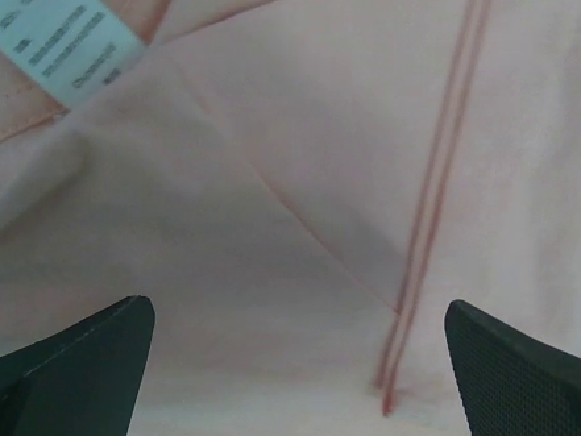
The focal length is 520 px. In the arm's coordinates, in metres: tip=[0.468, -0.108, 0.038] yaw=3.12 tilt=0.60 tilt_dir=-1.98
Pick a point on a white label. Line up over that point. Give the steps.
White label: at (59, 33)
Spot straight below the gripper: (279, 283)
Gap right in the image ~ -0.056 m
Gap up in the image ~ 0.075 m
Image right, in the arm's axes = (cos(yaw), sin(yaw)) = (cos(3.12), sin(3.12)) = (-1.000, 0.022)
Image up, in the arm's axes = (-sin(yaw), cos(yaw)) = (-0.022, -1.000)
Move = gap right * image right + gap up * image up = -0.056 * (-1.000, 0.022) + 0.075 * (-0.022, -1.000) = (0.054, -0.076) m
New position = tip + move = (0.468, -0.108) + (0.054, -0.076) = (0.522, -0.184) m
Distance to move = sqrt(0.054**2 + (-0.076)**2) = 0.093 m
Lined up to begin with (within 0.02 m)? 0.093 >= 0.02, so no
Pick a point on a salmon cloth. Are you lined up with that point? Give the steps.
Salmon cloth: at (285, 191)
Spot straight below the gripper: (279, 283)
Gap right in the image ~ 0.002 m
Gap up in the image ~ 0.031 m
Image right, in the arm's axes = (cos(yaw), sin(yaw)) = (cos(3.12), sin(3.12)) = (-1.000, 0.022)
Image up, in the arm's axes = (-sin(yaw), cos(yaw)) = (-0.022, -1.000)
Move = gap right * image right + gap up * image up = 0.002 * (-1.000, 0.022) + 0.031 * (-0.022, -1.000) = (-0.003, -0.031) m
New position = tip + move = (0.468, -0.108) + (-0.003, -0.031) = (0.465, -0.139) m
Distance to move = sqrt((-0.003)**2 + (-0.031)**2) = 0.031 m
Lined up (within 0.02 m)? 0.031 >= 0.02, so no
